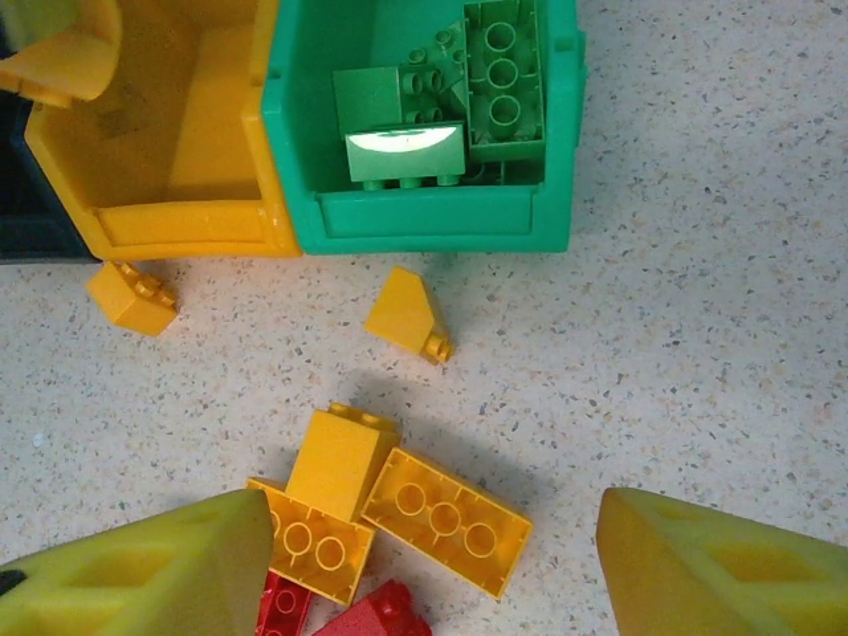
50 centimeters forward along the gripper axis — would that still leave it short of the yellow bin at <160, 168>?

No

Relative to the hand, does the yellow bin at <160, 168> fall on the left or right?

Left

